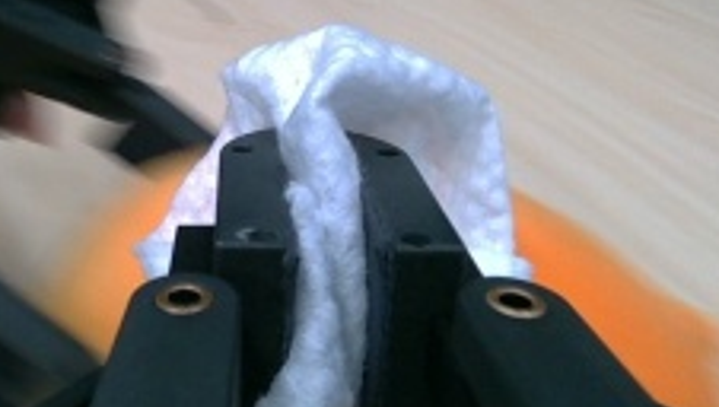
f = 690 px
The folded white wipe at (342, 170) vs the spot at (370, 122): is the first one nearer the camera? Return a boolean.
true
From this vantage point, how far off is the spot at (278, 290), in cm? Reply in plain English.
The distance between the lens and the spot at (278, 290) is 7.5 cm.
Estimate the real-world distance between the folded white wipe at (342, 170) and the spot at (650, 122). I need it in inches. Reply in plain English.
A string stretched from the folded white wipe at (342, 170) to the spot at (650, 122) would measure 12.0 in.
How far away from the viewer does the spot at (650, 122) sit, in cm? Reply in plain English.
The camera sees the spot at (650, 122) at a depth of 36.1 cm.
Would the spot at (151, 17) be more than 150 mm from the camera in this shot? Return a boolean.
true
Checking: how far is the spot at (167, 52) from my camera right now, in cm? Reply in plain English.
From the lens, the spot at (167, 52) is about 34.9 cm away.
